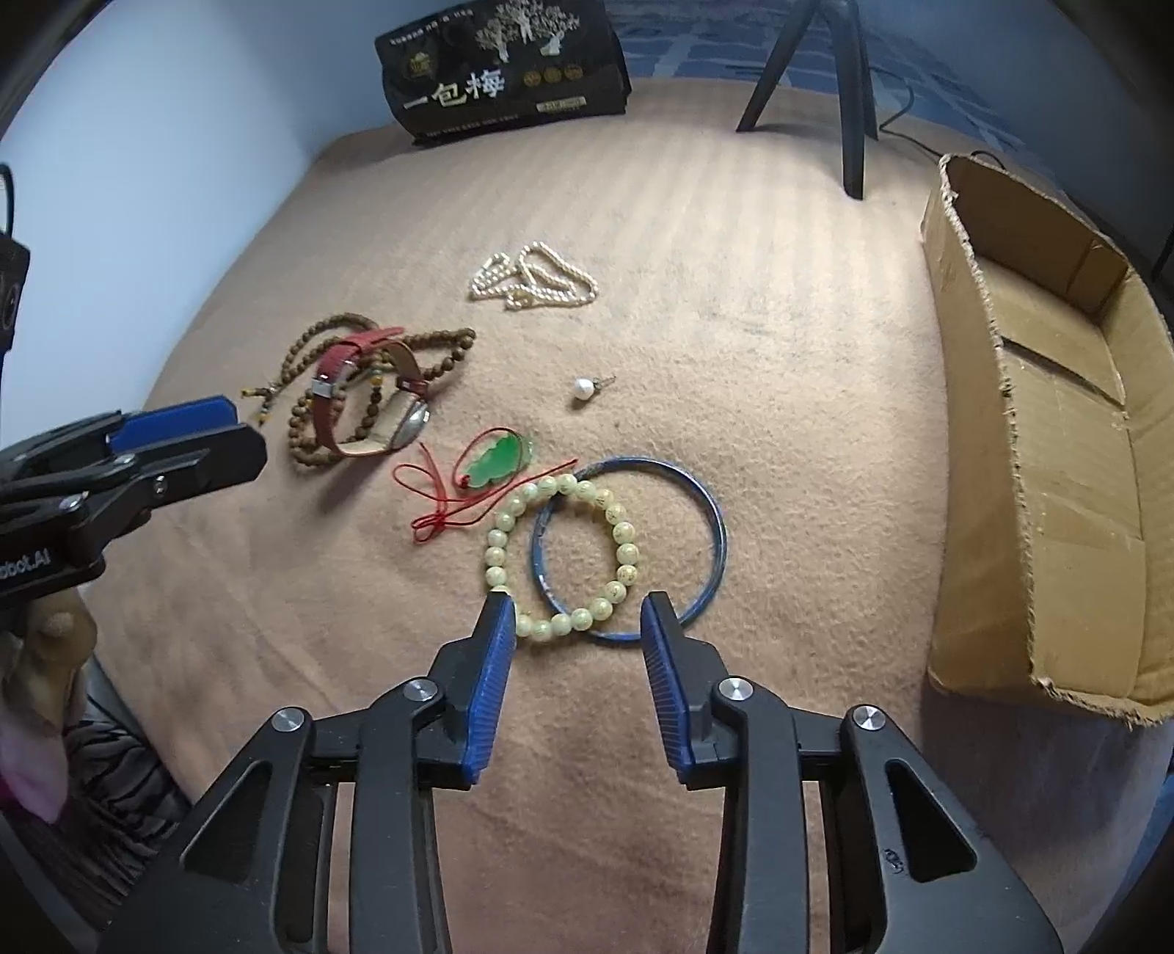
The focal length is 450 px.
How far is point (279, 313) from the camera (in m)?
0.298
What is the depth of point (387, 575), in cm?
18.1
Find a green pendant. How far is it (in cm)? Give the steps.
Position in the image: (511, 452)
Endpoints: (467, 487), (528, 439)
Size in pixels = √((528 − 467)² + (487 − 439)²) = 78 px
Real size ≈ 3.3 cm
Depth = focal length × real size ÷ size in pixels = 450 × 3.3 ÷ 78 = 19.0 cm
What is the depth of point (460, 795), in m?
0.139
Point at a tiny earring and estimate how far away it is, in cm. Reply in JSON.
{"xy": [585, 389], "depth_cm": 18.6}
